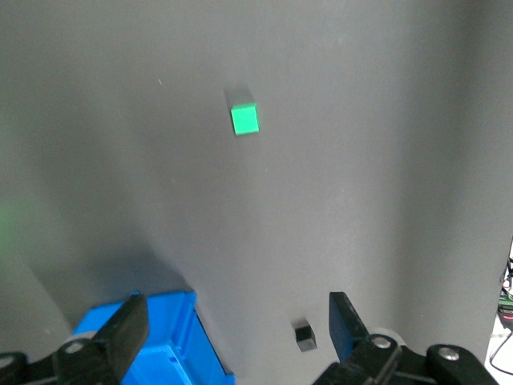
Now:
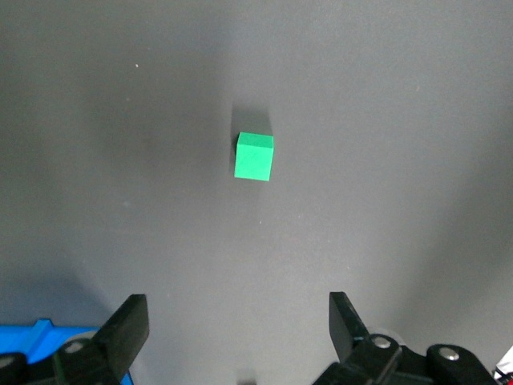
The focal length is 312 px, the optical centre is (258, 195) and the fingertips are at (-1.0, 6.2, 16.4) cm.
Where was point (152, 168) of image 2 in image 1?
[184, 147]
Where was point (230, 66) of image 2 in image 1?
[215, 64]
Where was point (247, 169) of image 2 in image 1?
[242, 126]
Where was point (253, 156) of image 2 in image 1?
[243, 115]
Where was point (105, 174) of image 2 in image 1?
[154, 160]
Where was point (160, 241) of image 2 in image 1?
[202, 204]
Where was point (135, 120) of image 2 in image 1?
[166, 117]
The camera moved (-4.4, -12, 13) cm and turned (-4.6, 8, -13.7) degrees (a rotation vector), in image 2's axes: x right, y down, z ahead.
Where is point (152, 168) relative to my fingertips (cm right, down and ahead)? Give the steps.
In image 1: (184, 147)
Lens distortion: small
With the camera's turn undone = (184, 147) rotated by (4.6, -8, 13.7) degrees = (152, 96)
Shift in y = 96 - 168 = -72 px
Pixels from centre = 96 - 195 = -99 px
Depth = (focal length · move down - pixels from centre · move ahead) / shift = (312 · (-12) - (-99) · 13) / (-72) = (-3744 - (-1287)) / (-72) = -2457 / (-72) = 34.1 cm
Right of the camera ≈ -11.6 cm
Down from the camera ≈ -3.1 cm
From the fingertips = (right, down, depth) - fingertips = (-11.6, -3.1, 34.1) - (-1.0, 6.2, 16.4) = (-10.6, -9.3, 17.7) cm
Between the fingers? no
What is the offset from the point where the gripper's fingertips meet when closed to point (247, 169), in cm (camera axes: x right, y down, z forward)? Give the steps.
In image 1: (242, 126)
Lens distortion: small
With the camera's turn undone = (242, 126) rotated by (4.6, -8, 13.7) degrees = (218, 91)
Shift in y = 91 - 169 = -78 px
Pixels from centre = 91 - 195 = -104 px
Depth = (focal length · move down - pixels from centre · move ahead) / shift = (312 · (-12) - (-104) · 13) / (-78) = (-3744 - (-1352)) / (-78) = -2392 / (-78) = 30.7 cm
Right of the camera = (x - centre x) · depth / focal length = (247 - 258) · 30.7 / 312 = -1.1 cm
Down from the camera = (y - centre y) · depth / focal length = (169 - 195) · 30.7 / 312 = -2.6 cm
From the fingertips = (right, down, depth) - fingertips = (-1.1, -2.6, 30.7) - (-1.0, 6.2, 16.4) = (-0.1, -8.8, 14.3) cm
Between the fingers? no
